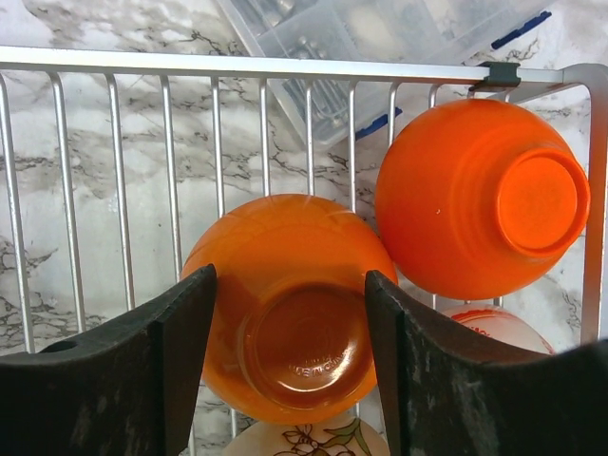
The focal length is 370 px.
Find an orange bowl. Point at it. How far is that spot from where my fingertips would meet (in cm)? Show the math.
Where the fingertips would meet: pixel (292, 279), depth ~ 14.9 cm
Orange bowl: pixel (482, 189), depth ~ 16.2 cm
Forward = object depth - fingertip depth = 16.2 - 14.9 = 1.3 cm
Right of the fingertips ~ 8.3 cm
Down from the fingertips ~ -3.8 cm
Total distance = sqrt(forward**2 + right**2 + down**2) = sqrt(1.3**2 + 8.3**2 + (-3.8)**2) = 9.2 cm
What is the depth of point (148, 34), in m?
0.218
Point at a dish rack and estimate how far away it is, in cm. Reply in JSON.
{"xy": [539, 83], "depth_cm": 18.7}
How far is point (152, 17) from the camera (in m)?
0.218
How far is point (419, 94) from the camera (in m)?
0.258
